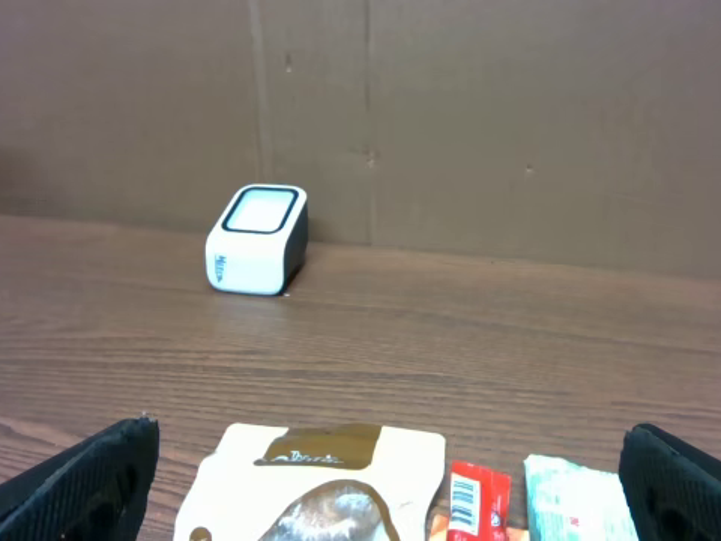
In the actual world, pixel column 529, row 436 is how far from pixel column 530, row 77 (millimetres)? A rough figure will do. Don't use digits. three hundred seventy-four millimetres
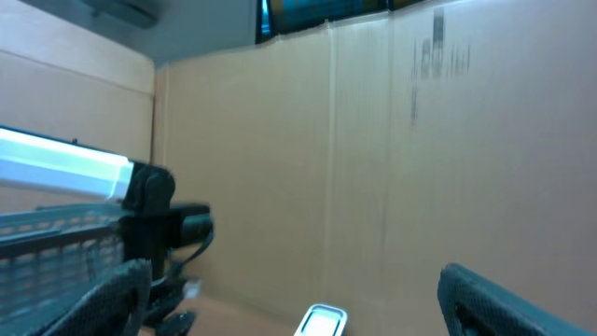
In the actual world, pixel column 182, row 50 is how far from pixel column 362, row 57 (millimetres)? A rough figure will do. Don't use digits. one thousand seven hundred eighty-seven millimetres
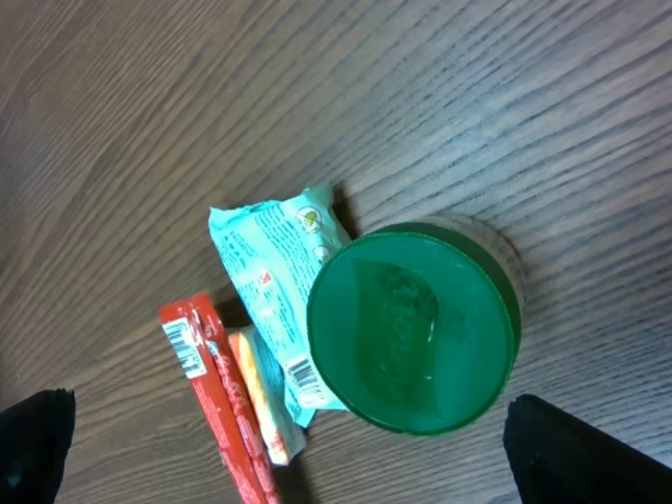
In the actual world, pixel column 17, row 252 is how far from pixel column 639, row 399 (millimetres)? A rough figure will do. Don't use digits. four hundred twenty-eight millimetres
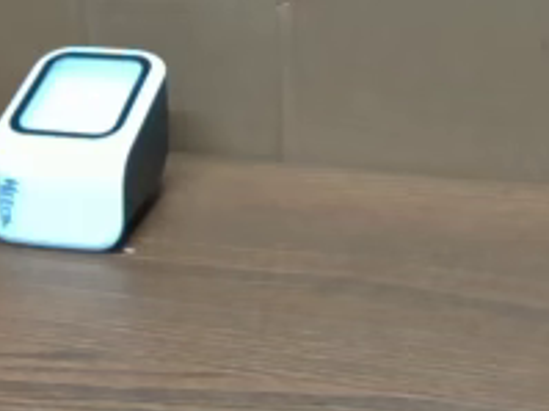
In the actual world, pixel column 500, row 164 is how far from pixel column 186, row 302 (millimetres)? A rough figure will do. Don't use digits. two hundred forty-nine millimetres
